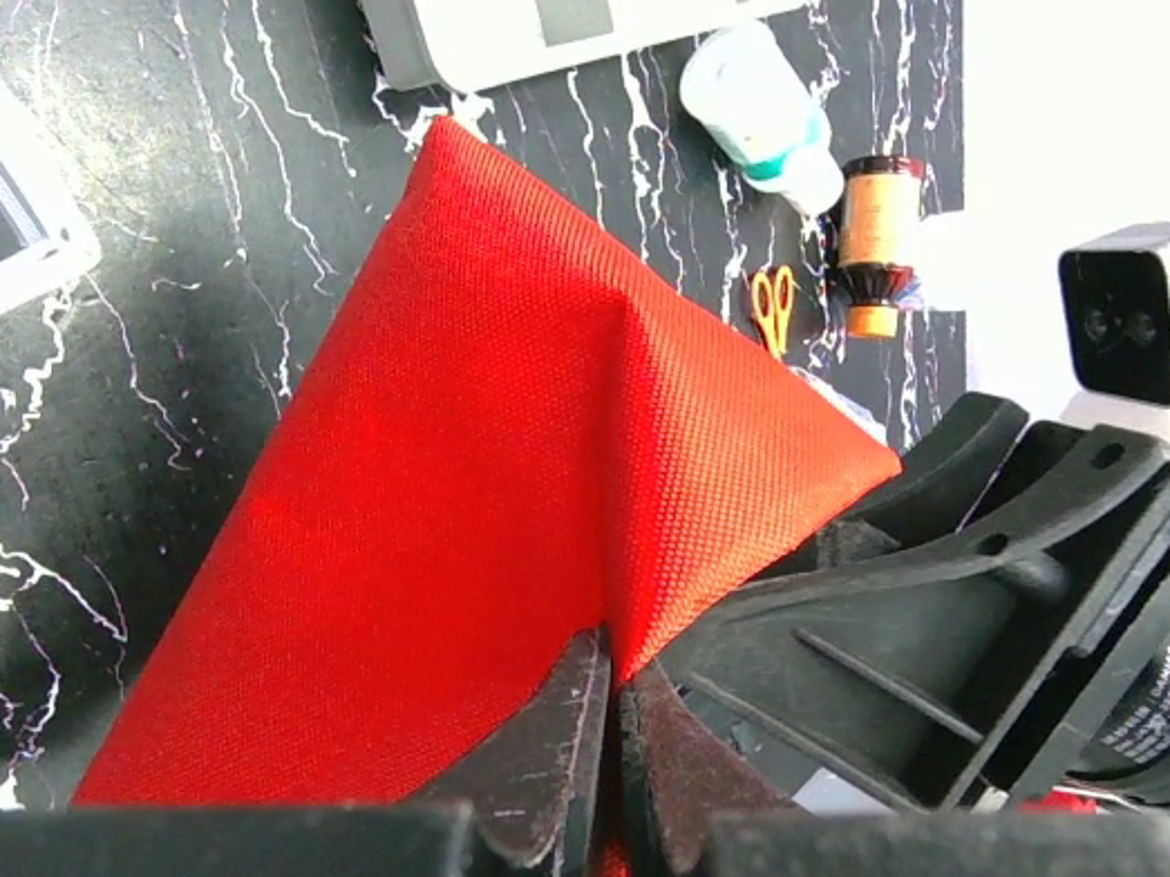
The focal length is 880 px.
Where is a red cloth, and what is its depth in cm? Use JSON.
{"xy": [529, 448], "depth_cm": 15.9}
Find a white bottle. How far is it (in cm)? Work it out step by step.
Position in the image: (741, 88)
Opposite edges: (726, 151), (811, 95)
Apparent size = √((811 - 726)² + (151 - 95)²) = 102 px
Actual size ≈ 4.4 cm
Depth = focal length · actual size / apparent size = 880 · 4.4 / 102 = 38.0 cm
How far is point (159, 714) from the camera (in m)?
0.181
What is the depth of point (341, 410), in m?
0.171
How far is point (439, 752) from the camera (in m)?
0.158
